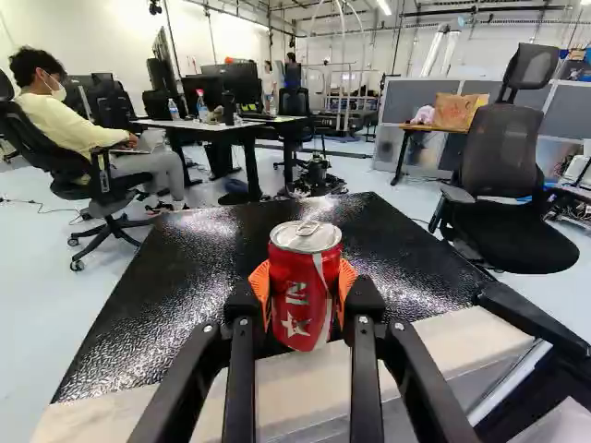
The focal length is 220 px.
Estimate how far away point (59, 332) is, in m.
1.058
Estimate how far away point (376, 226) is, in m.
0.393
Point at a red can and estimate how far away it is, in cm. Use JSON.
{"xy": [305, 248], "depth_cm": 14.9}
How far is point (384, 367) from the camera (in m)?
0.187
